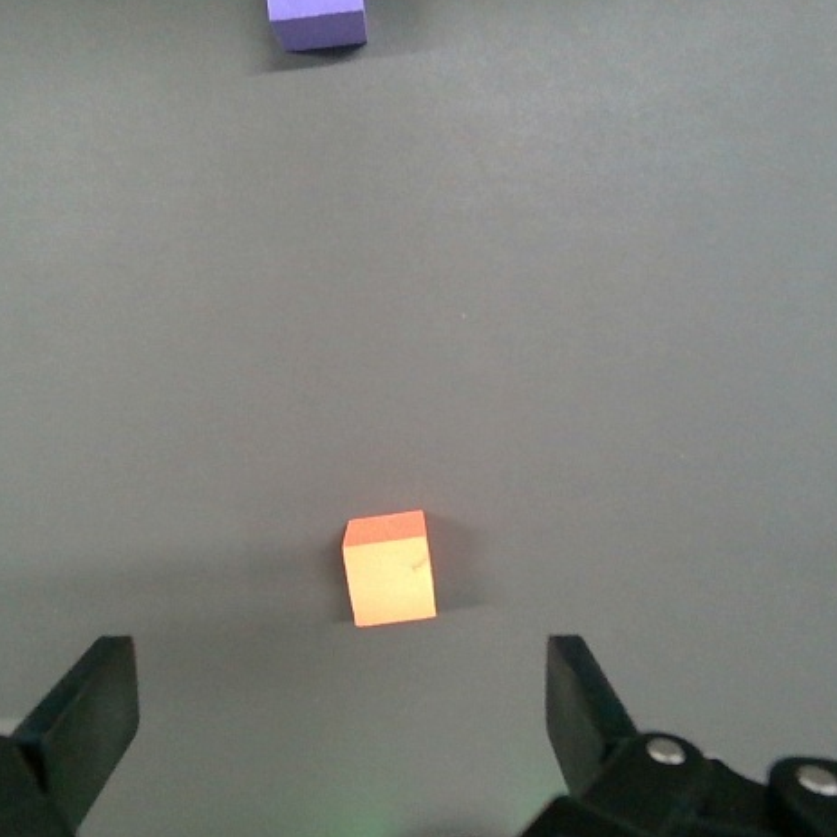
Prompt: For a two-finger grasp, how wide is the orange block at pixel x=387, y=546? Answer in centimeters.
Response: It's about 5.9 centimeters across.

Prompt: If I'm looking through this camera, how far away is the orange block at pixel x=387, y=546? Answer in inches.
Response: Approximately 19.8 inches.

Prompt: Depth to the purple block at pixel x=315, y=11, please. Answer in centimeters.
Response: Approximately 44.5 centimeters.

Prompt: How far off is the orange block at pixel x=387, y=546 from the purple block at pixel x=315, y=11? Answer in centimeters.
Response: My estimate is 36.1 centimeters.

